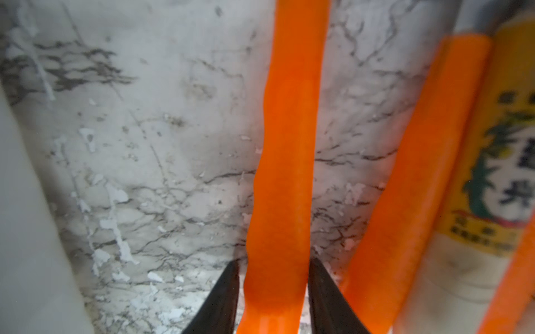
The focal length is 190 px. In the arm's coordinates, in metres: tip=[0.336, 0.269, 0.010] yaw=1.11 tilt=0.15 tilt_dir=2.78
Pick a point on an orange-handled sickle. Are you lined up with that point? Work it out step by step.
Orange-handled sickle: pixel (283, 299)
Going straight down, the gripper lands at: (269, 272)
Offset right in the image ≈ 0.007 m
Offset up in the image ≈ 0.002 m
Image right, in the arm's axes = (cos(yaw), sin(yaw)) = (cos(1.11), sin(1.11)) = (0.445, 0.896)
Image up, in the arm's axes = (-sin(yaw), cos(yaw)) = (-0.896, 0.445)
Move = offset right × image right + offset up × image up = 0.007 × (0.445, 0.896) + 0.002 × (-0.896, 0.445) = (0.001, 0.007) m
Target = tip + move = (0.336, 0.269) + (0.001, 0.007) = (0.337, 0.276) m
Length of the move = √(0.001² + 0.007²) = 0.007 m
Lined up (within 0.02 m)? 0.007 < 0.02, so yes
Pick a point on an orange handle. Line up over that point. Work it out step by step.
Orange handle: pixel (383, 265)
Going straight down, the gripper lands at: (269, 272)
Offset right in the image ≈ 0.047 m
Offset up in the image ≈ 0.018 m
Image right, in the arm's axes = (cos(yaw), sin(yaw)) = (cos(1.11), sin(1.11)) = (0.445, 0.896)
Image up, in the arm's axes = (-sin(yaw), cos(yaw)) = (-0.896, 0.445)
Move = offset right × image right + offset up × image up = 0.047 × (0.445, 0.896) + 0.018 × (-0.896, 0.445) = (0.005, 0.050) m
Target = tip + move = (0.336, 0.269) + (0.005, 0.050) = (0.341, 0.319) m
Length of the move = √(0.005² + 0.050²) = 0.050 m
Lined up to begin with (within 0.02 m)? 0.050 ≥ 0.02, so no
